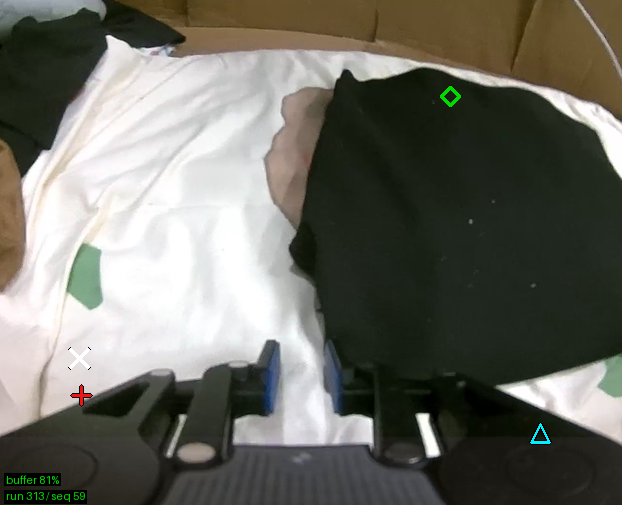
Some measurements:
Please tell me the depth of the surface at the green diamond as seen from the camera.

26.8 cm

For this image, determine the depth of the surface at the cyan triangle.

5.6 cm

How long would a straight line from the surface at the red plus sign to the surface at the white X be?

2.5 cm

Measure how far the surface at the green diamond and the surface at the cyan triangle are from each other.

28.4 cm

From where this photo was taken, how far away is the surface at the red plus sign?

17.0 cm

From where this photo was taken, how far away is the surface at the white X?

18.3 cm

